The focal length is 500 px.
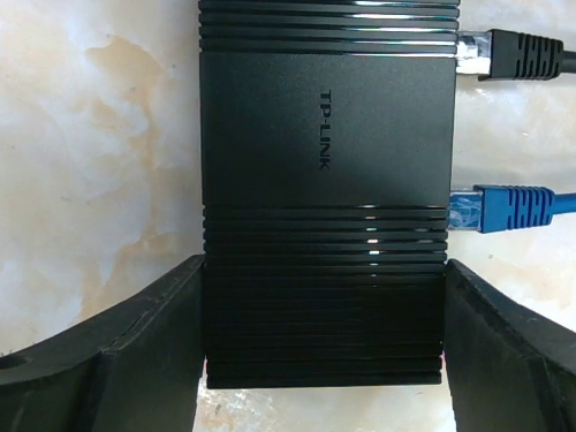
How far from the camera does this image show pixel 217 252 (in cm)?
13.3

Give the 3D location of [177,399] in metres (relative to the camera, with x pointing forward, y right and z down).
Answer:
(0.114, -0.025, 0.041)

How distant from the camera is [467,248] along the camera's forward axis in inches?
6.31

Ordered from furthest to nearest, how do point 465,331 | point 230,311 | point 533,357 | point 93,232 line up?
point 93,232
point 230,311
point 465,331
point 533,357

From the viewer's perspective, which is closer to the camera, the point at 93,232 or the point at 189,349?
the point at 189,349

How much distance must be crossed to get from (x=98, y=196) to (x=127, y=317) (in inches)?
2.53

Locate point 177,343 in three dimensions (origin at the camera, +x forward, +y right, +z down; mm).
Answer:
(114, -24, 29)

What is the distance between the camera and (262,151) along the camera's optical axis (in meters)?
0.13

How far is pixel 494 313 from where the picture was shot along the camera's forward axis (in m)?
0.10

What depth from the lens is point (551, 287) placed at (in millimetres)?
164

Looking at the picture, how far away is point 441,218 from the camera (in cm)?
13.1

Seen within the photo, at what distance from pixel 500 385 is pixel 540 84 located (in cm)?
10.4

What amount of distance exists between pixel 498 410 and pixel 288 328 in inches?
2.39

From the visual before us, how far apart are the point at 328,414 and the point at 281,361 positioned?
4.4cm

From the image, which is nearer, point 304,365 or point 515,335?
point 515,335

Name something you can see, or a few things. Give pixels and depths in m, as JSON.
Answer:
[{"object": "desk", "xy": [33, 104], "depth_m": 0.149}, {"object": "switch port", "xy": [460, 52], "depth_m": 0.134}, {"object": "black plug", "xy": [508, 52], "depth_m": 0.135}, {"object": "blue plug", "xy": [505, 209], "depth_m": 0.141}, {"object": "TP-Link switch", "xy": [327, 104], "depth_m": 0.125}]

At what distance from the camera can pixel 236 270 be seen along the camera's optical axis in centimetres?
13.4

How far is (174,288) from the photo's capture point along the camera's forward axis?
119mm
